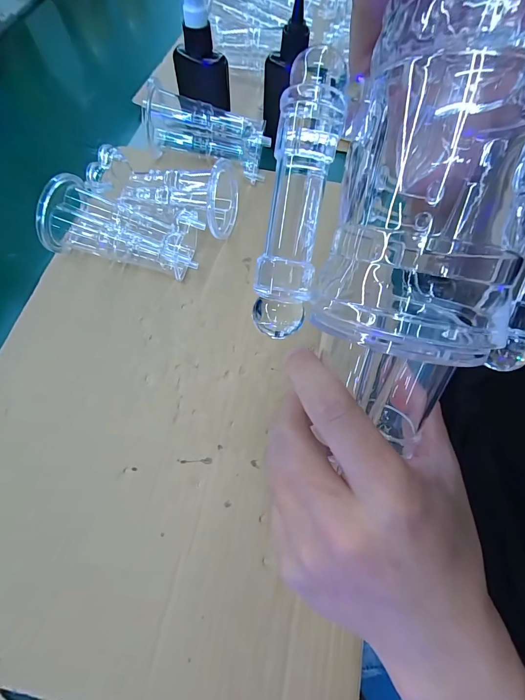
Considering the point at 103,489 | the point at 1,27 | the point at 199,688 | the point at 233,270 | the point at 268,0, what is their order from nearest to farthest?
1. the point at 199,688
2. the point at 103,489
3. the point at 233,270
4. the point at 268,0
5. the point at 1,27

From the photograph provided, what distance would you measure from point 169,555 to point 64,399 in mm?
147

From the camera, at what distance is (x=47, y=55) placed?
0.616 m

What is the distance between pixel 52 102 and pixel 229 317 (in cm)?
70.6

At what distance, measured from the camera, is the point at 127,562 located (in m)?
0.225

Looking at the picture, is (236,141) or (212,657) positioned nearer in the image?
(212,657)

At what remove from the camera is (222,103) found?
0.343 metres

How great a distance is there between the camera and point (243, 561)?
232 mm

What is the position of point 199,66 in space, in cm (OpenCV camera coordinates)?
(-6.3, -28.2, 32.4)

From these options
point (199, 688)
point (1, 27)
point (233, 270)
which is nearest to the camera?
point (199, 688)

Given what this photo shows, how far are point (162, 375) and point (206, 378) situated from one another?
3.8cm

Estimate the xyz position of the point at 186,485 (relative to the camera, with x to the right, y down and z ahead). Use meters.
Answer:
(-0.058, 0.102, 0.247)

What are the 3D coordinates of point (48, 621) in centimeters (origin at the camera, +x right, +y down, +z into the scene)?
(-13.9, 17.6, 21.1)

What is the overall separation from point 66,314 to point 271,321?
0.250 meters

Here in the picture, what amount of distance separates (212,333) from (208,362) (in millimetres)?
28

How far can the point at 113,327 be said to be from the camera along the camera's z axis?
0.973ft

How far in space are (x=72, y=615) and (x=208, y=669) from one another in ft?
0.309

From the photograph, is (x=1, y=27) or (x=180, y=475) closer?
(x=180, y=475)

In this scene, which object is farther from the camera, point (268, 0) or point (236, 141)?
point (268, 0)

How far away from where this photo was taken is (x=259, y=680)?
208 mm

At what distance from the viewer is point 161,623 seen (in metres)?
0.211

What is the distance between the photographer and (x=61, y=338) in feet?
0.943

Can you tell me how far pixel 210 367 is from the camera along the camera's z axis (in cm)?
28.5
